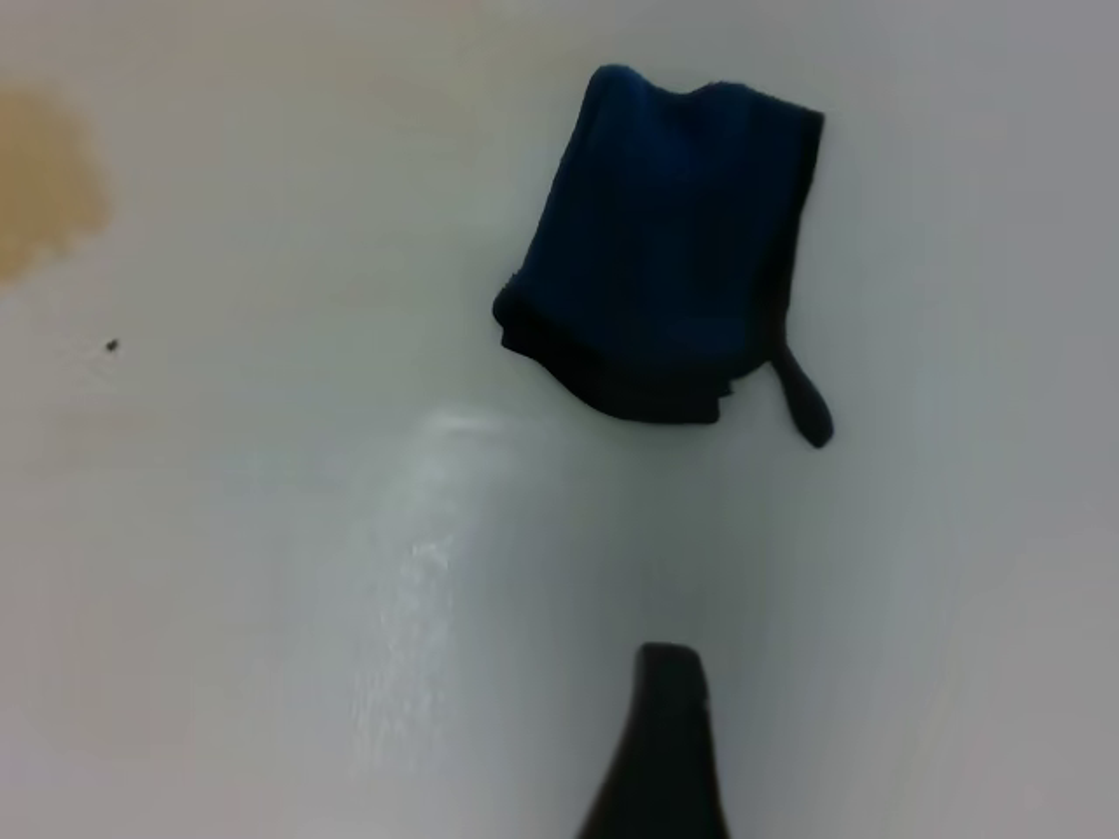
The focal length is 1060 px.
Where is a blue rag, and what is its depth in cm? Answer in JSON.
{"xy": [668, 247], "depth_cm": 40.0}
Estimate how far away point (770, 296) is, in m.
0.408
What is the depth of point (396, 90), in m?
0.410
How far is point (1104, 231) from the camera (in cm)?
43.0
